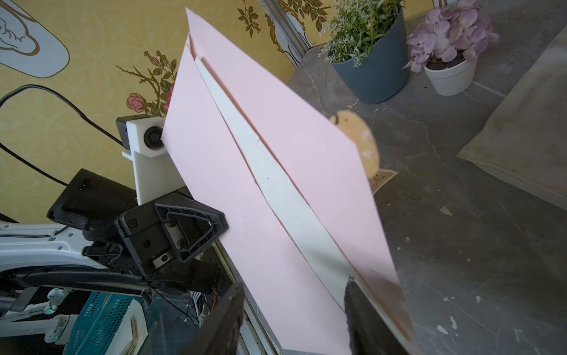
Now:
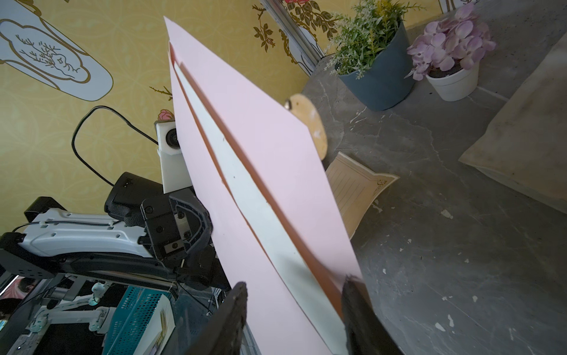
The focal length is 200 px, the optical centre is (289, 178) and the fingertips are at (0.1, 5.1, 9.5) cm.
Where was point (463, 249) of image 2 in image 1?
[464, 247]
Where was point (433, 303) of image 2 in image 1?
[435, 305]
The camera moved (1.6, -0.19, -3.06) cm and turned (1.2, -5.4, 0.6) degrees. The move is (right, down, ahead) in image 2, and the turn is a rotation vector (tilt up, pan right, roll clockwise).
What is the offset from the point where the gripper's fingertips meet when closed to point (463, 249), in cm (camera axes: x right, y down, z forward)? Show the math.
In image 1: (464, 247)
Lens distortion: small
Without the rotation = (464, 247) rotated by (-1.2, 5.4, -0.6) degrees = (503, 256)
Disparity in x = 503 - 463 = 40 px
Pixels from centre = 503 - 289 = 214 px
Depth = (focal length * move right - pixels from centre * move ahead) / disparity = (200 * 1.6 - 214 * (-3.06)) / 40 = (320 - (-654.84)) / 40 = 974.84 / 40 = 24.4 cm
Right of the camera ≈ 21.2 cm
Down from the camera ≈ 8.1 cm
From the fingertips = (right, down, depth) - fingertips = (21.2, 8.1, 24.4) - (0.1, 5.1, 9.5) = (21.1, 3.0, 14.9) cm
Between the fingers? no
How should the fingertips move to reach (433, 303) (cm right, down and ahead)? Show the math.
In image 1: (435, 305)
Lens distortion: small
Without the rotation = (435, 305) rotated by (-1.2, 5.4, -0.6) degrees = (470, 320)
Disparity in x = 470 - 433 = 37 px
Pixels from centre = 470 - 289 = 181 px
Depth = (focal length * move right - pixels from centre * move ahead) / disparity = (200 * 1.6 - 181 * (-3.06)) / 37 = (320 - (-553.86)) / 37 = 873.86 / 37 = 23.6 cm
Right of the camera ≈ 17.0 cm
Down from the camera ≈ 13.8 cm
From the fingertips = (right, down, depth) - fingertips = (17.0, 13.8, 23.6) - (0.1, 5.1, 9.5) = (16.9, 8.7, 14.1) cm
Between the fingers? no
